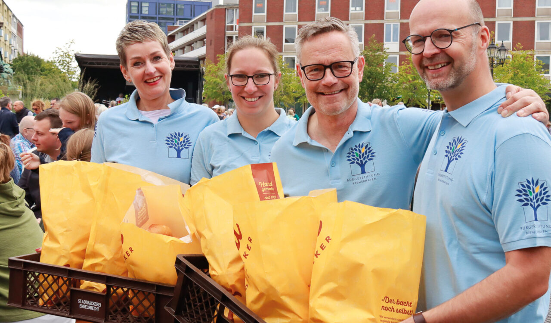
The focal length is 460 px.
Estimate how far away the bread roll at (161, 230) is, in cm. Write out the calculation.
Edge pixels: (148, 228), (172, 233)
Physical size ≈ 10.2 cm
Size in pixels = √((172 − 148)² + (233 − 228)²) = 25 px
Distance from the camera = focal length × physical size ÷ size in pixels = 460 × 10.2 ÷ 25 = 187.7 cm
